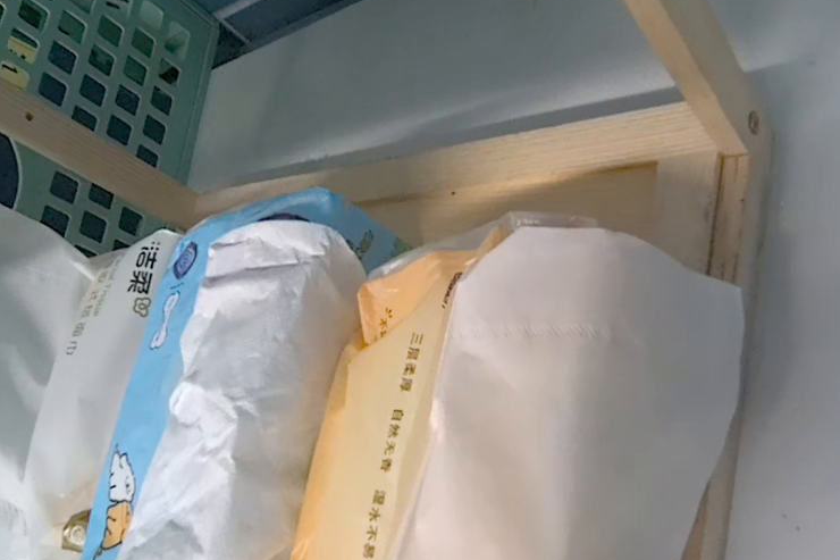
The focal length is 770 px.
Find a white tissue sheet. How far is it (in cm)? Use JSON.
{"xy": [582, 411], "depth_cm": 18.8}
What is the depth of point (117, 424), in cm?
29.5
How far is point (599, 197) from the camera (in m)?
0.264
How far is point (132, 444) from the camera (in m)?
0.276
